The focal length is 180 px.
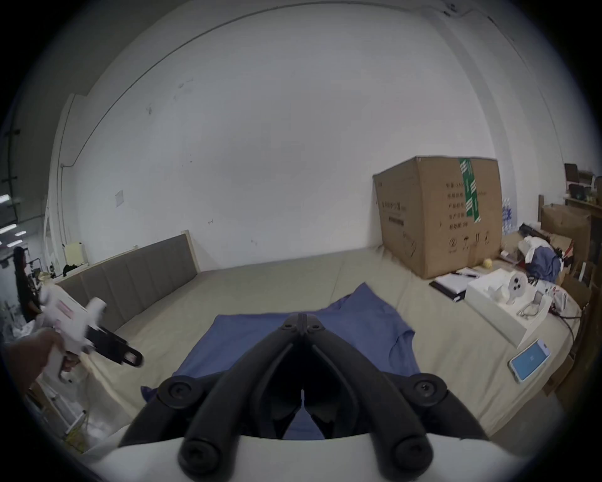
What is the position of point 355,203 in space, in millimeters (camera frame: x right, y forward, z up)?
(373, 1165, 257)

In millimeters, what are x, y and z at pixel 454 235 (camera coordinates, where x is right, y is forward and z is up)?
(627, 553, 25)

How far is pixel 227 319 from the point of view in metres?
0.616

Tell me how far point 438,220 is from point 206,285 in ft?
4.212

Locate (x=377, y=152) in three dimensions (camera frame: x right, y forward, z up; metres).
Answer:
(0.529, 1.062, 0.617)

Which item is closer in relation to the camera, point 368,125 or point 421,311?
point 421,311

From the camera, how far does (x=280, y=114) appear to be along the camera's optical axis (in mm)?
1069

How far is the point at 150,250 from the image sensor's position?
0.899 m

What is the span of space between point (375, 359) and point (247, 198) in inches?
47.55

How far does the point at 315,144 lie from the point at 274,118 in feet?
1.209

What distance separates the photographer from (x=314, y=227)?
122.9cm

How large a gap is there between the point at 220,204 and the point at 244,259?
0.464 meters

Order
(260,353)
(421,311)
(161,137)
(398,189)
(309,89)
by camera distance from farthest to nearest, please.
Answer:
(161,137)
(309,89)
(398,189)
(421,311)
(260,353)

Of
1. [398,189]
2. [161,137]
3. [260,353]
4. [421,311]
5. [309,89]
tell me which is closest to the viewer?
[260,353]

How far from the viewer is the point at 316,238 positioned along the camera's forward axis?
124.5cm

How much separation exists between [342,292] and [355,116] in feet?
3.784

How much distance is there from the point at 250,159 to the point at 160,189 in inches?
37.58

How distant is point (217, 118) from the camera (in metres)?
1.107

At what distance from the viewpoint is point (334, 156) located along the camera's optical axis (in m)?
1.108

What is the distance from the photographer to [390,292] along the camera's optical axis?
0.593 metres

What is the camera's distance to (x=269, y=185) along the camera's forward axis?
119.7 cm

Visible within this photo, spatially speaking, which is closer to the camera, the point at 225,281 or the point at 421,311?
the point at 421,311

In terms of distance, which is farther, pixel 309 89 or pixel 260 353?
pixel 309 89
